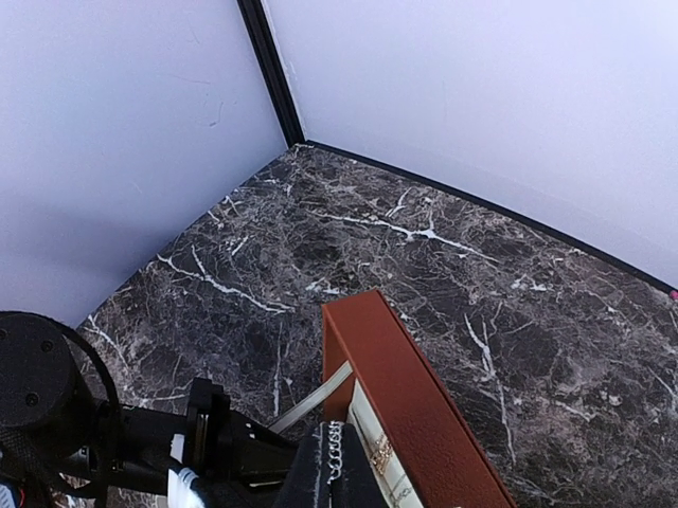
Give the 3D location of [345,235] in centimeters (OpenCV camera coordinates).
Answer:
(2.3, -2.7, 50.2)

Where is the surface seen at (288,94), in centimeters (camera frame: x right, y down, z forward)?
(-8.0, -31.9, 67.4)

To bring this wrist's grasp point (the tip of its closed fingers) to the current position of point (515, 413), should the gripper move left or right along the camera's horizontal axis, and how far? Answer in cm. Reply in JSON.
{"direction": "right", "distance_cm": 17.8}

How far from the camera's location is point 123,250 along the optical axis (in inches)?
22.57

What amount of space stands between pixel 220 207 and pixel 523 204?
0.491 metres

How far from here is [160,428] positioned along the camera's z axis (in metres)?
0.183

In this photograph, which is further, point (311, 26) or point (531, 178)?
point (311, 26)

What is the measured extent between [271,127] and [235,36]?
20.8 cm

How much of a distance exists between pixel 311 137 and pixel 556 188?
0.491 m

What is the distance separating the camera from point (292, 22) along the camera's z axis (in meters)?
0.528

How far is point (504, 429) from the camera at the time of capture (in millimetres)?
287

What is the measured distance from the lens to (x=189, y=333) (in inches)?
17.57

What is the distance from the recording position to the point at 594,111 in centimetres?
30.0

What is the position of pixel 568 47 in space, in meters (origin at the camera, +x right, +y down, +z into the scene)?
(0.248, -0.215, 0.277)

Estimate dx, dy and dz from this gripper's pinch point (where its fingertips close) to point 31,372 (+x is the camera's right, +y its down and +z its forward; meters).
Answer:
(-0.129, -0.001, 0.021)

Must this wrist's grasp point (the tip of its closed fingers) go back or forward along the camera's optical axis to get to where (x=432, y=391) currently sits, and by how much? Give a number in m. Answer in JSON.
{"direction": "forward", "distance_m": 0.032}

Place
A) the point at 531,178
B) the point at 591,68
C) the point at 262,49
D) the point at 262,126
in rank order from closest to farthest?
the point at 591,68, the point at 531,178, the point at 262,49, the point at 262,126

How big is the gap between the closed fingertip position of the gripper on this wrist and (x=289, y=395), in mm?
290

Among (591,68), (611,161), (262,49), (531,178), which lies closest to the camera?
(591,68)

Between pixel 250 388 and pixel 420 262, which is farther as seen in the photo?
pixel 420 262

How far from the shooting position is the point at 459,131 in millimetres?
464

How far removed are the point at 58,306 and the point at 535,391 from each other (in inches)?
27.74

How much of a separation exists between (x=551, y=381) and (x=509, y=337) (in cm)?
6.8

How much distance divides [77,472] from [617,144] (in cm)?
55.3

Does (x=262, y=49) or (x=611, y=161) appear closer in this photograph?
(x=611, y=161)

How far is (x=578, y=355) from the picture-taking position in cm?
31.0

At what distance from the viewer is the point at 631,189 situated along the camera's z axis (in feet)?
1.036
